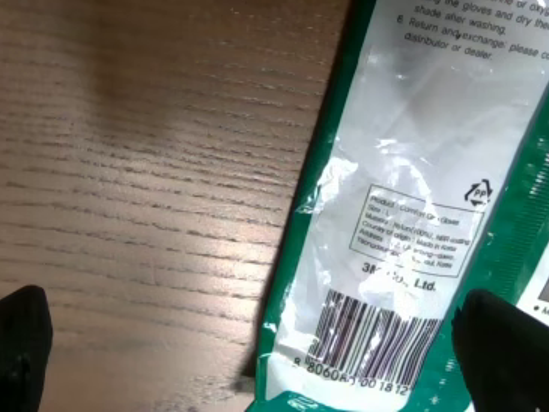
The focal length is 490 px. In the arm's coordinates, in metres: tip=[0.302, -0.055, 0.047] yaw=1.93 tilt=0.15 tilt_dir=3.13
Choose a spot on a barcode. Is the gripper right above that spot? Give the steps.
Barcode: pixel (372, 345)
Where the gripper would land: (237, 199)
Offset right in the image ≈ 0.043 m
Offset up in the image ≈ -0.046 m
Image right, in the arm's axes = (cos(yaw), sin(yaw)) = (cos(1.93), sin(1.93)) = (-0.352, 0.936)
Image up, in the arm's axes = (-sin(yaw), cos(yaw)) = (-0.936, -0.352)
Move = offset right × image right + offset up × image up = 0.043 × (-0.352, 0.936) + (-0.046) × (-0.936, -0.352) = (0.028, 0.056) m
New position = tip + move = (0.302, -0.055) + (0.028, 0.056) = (0.330, 0.001) m
Length of the move = √(0.028² + 0.056²) = 0.063 m
Lined up (within 0.02 m)? 0.063 ≥ 0.02, so no
